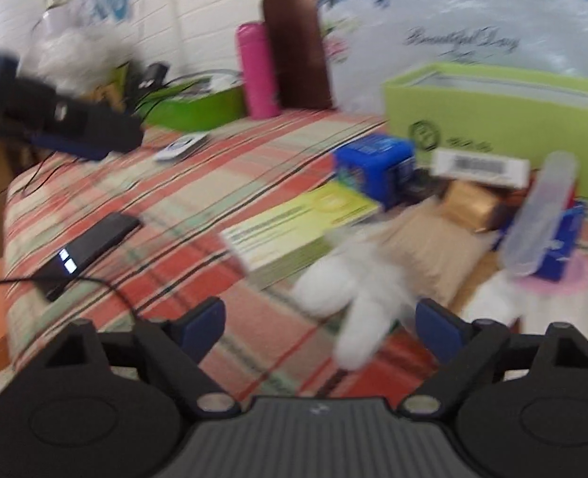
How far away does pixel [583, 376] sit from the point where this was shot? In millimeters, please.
51 mm
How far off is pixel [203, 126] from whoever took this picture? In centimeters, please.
63.7 cm
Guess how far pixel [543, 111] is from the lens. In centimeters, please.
23.6 cm
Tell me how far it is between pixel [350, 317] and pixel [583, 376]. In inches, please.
4.9 in
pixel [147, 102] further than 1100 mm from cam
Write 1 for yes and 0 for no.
0
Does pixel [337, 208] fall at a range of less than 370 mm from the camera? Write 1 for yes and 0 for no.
1
